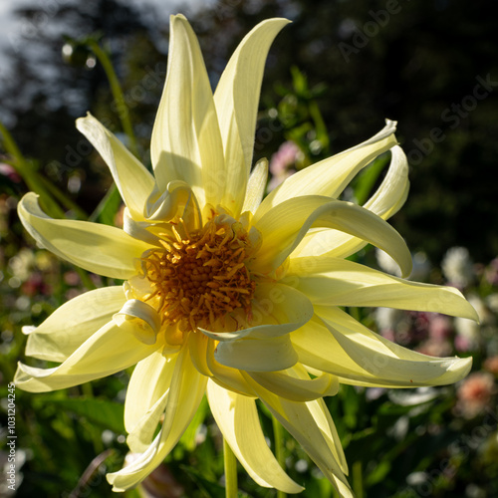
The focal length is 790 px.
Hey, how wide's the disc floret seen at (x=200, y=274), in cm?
4 centimeters
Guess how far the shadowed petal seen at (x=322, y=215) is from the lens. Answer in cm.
23 centimeters
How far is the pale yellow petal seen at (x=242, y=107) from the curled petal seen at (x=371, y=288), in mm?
71 millimeters
